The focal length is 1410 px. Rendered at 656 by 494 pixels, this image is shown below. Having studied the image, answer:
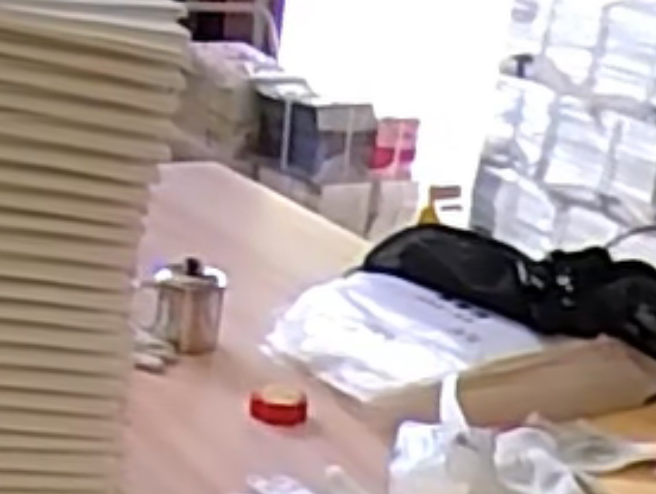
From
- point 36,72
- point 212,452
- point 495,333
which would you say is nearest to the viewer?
point 36,72

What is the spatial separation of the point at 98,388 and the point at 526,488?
0.506m

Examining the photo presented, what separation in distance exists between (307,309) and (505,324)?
25.8 centimetres

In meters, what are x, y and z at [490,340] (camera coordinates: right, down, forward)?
(0.203, 0.118, 1.766)

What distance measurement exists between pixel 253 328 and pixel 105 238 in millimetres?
699

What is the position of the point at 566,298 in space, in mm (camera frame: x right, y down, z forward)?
(317, 69, 1889)

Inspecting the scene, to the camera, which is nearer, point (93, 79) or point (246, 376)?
point (93, 79)

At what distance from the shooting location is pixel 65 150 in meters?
1.158

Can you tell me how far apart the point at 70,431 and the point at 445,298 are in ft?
2.270

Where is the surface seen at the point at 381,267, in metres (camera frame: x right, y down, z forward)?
(0.073, 0.028, 1.926)

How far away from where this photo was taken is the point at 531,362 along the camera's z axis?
5.724 ft

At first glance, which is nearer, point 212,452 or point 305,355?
point 212,452

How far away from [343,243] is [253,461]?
3.073 feet

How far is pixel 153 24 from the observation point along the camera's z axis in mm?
1198

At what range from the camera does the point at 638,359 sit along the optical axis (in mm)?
1785

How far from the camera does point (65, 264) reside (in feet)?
3.950

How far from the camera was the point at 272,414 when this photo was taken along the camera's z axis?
1.683 m

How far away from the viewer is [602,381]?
1778 millimetres

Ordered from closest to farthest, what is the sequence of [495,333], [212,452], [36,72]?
[36,72], [212,452], [495,333]

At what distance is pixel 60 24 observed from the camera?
1113 millimetres

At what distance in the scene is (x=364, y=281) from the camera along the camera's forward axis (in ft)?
6.326

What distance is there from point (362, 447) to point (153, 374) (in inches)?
11.94

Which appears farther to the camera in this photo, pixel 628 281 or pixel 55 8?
pixel 628 281
